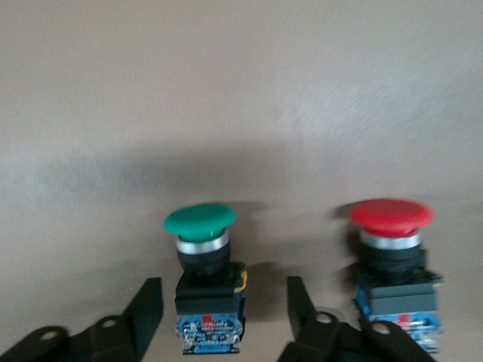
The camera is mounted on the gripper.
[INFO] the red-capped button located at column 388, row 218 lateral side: right
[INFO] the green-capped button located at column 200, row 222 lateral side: left
